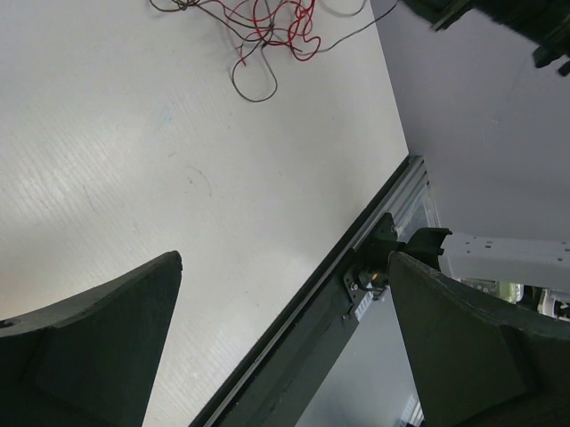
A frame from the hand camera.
does point column 223, row 29 sit closer to the lens than point column 508, row 307 does
Answer:
Nope.
Quick one: depth of point column 210, row 363?
Answer:
41.8 centimeters.
Distance from camera to point column 109, row 229: does it exceed 20 centimeters?
Answer:
Yep.
Could you check if point column 13, row 243 is closer to the camera than 40 centimeters?
Answer:
Yep.
Next: point column 332, row 88 or point column 107, row 163, which is closer to the camera?
Answer:
Point column 107, row 163.
